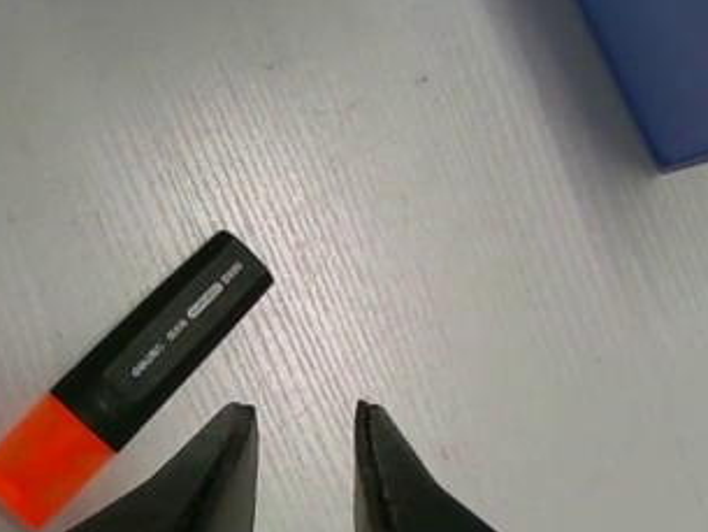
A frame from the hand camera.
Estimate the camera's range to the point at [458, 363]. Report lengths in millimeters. 313 mm
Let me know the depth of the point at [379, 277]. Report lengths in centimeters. 30.8 cm
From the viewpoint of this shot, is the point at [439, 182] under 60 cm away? yes
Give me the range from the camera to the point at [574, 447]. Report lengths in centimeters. 32.2 cm
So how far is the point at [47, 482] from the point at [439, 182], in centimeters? 16.1 cm
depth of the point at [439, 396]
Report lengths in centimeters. 31.0 cm
